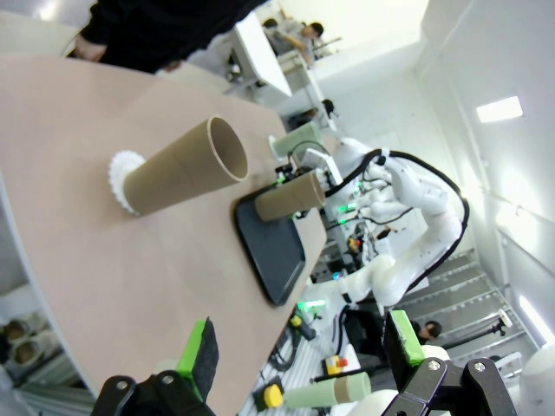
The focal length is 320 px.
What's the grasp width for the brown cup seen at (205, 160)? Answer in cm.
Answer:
7.1 cm.
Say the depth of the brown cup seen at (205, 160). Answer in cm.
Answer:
33.7 cm.
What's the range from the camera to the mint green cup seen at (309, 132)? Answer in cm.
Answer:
100.7 cm.
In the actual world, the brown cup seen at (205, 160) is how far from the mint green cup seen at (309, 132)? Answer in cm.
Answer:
72.3 cm.
